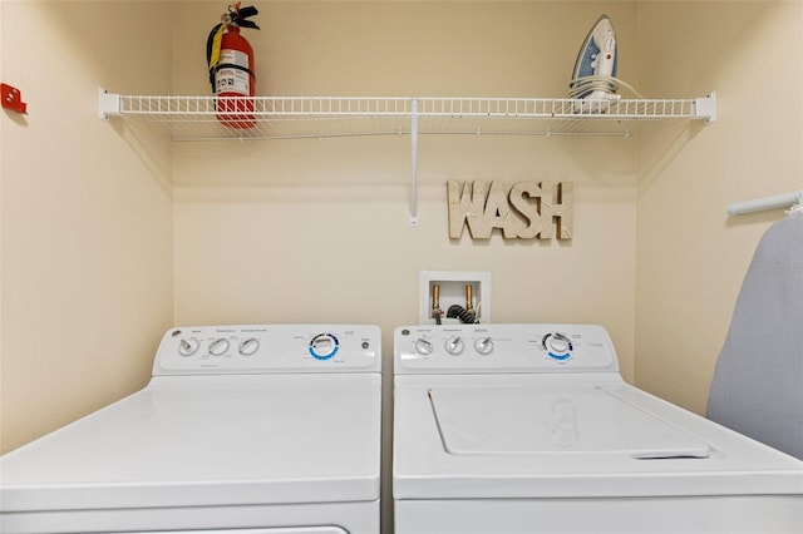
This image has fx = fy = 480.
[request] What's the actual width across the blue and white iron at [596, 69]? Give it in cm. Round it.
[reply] About 11 cm
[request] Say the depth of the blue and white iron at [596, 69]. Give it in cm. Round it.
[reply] About 128 cm
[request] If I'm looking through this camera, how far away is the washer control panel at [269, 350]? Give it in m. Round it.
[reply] About 1.30 m
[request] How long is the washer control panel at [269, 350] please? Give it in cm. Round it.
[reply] About 60 cm
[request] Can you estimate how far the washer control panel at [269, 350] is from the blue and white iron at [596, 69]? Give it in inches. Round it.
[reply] About 45 in
